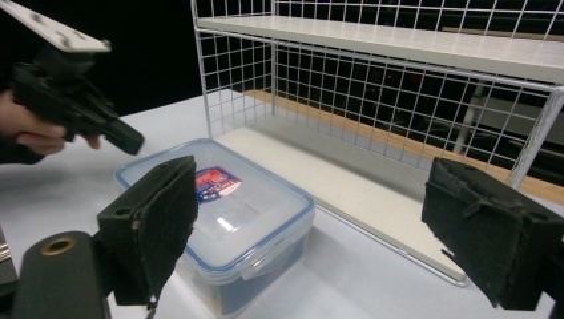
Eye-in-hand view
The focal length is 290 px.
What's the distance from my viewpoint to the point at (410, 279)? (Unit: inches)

Approximately 10.8 inches.

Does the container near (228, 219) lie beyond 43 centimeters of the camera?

No.

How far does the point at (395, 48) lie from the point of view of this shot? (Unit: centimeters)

Depth: 23.8 centimeters.

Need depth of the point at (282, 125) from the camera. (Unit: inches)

Roughly 21.3 inches from the viewpoint.

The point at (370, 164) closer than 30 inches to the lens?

Yes.

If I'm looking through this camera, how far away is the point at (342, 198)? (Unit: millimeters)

Roughly 355 millimeters.

